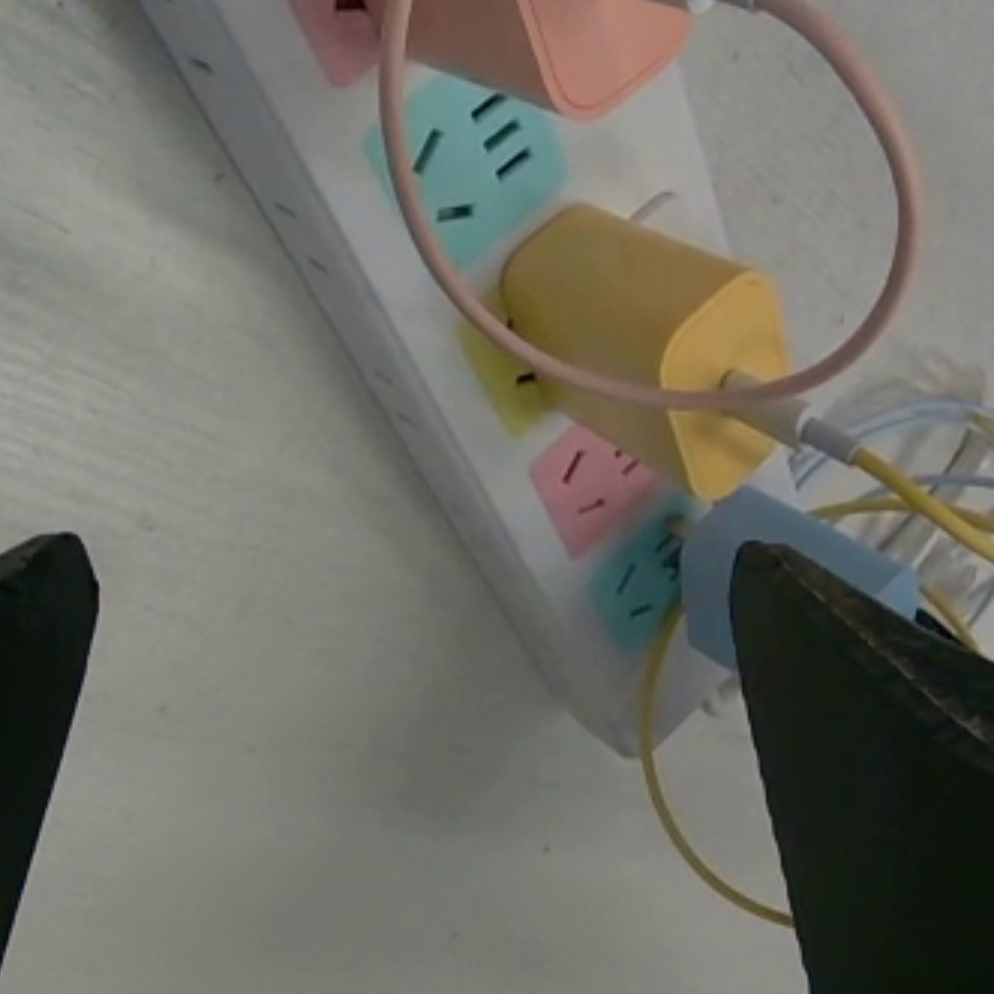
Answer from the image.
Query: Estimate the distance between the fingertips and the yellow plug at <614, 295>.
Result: Approximately 7.3 cm.
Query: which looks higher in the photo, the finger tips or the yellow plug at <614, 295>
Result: The yellow plug at <614, 295>.
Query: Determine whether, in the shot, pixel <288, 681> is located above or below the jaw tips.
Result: Below.
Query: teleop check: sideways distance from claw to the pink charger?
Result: 1.3 cm right.
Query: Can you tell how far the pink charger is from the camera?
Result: Approximately 15.0 cm.
